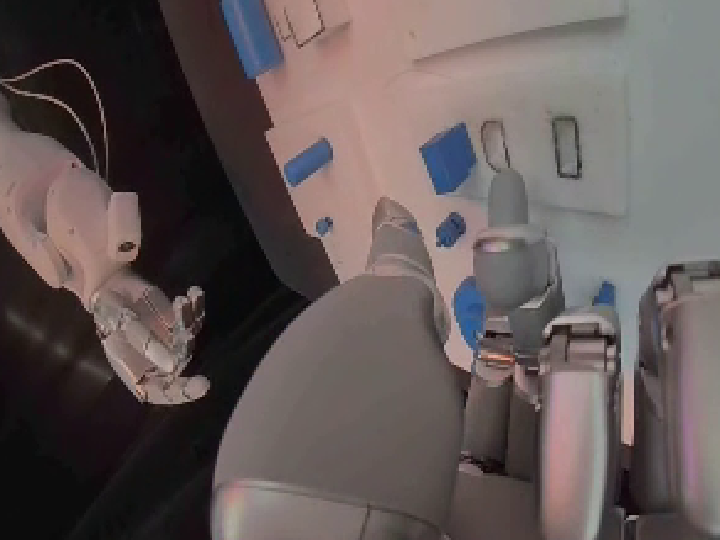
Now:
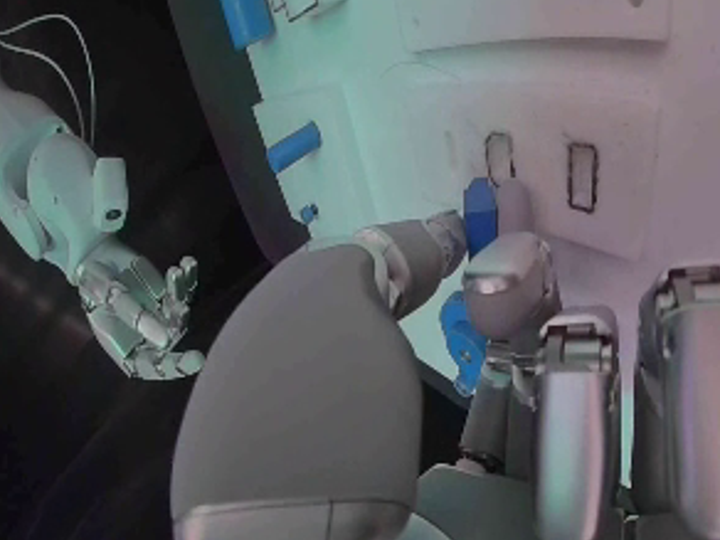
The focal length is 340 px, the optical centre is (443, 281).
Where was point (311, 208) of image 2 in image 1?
[326, 220]
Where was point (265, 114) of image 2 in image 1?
[276, 137]
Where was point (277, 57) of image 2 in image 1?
[286, 83]
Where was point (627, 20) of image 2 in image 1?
[589, 5]
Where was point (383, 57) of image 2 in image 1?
[385, 70]
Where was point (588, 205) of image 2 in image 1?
[574, 172]
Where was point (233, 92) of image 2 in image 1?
[243, 121]
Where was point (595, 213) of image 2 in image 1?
[581, 177]
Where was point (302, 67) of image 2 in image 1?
[310, 89]
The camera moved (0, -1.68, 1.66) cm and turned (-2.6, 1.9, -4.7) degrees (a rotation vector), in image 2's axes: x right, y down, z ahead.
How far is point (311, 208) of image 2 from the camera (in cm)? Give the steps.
Same point in image 1: (326, 220)
Lens distortion: too large to triangulate
Depth ~ 26.6 cm
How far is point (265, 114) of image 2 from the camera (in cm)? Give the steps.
Same point in image 1: (276, 137)
Lens distortion: too large to triangulate
Depth ~ 25.6 cm
